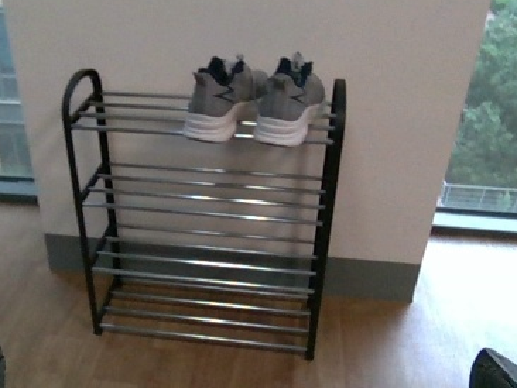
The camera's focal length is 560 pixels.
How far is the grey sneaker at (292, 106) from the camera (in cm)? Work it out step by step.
True span ≈ 13.6 cm
Endpoints: (277, 144), (311, 62)
Span in pixels = √((311 − 277)² + (144 − 62)²) = 89 px
Distance from the camera = focal length × true span ÷ span in pixels = 560 × 13.6 ÷ 89 = 85.6 cm
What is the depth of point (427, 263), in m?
1.46
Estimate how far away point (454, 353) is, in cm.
118.3
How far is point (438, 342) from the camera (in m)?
1.21
